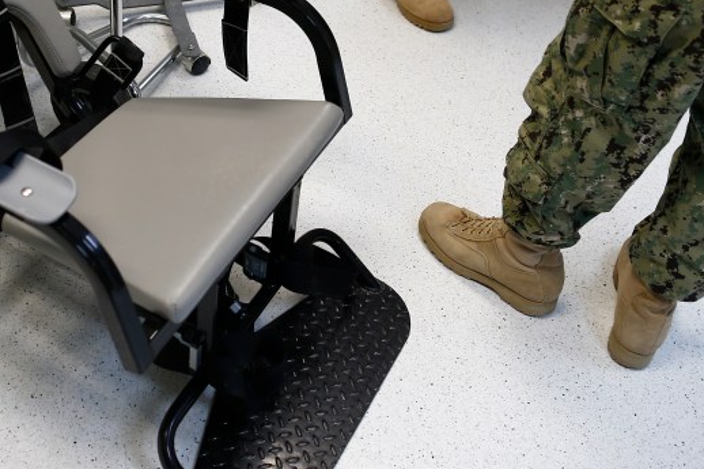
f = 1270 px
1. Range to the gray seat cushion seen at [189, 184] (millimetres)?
1997
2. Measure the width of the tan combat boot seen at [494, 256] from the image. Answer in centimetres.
11.6
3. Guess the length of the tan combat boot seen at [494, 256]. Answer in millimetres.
293
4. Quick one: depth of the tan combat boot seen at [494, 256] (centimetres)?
236.0
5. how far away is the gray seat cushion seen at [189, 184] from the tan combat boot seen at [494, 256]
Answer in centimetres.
68.4
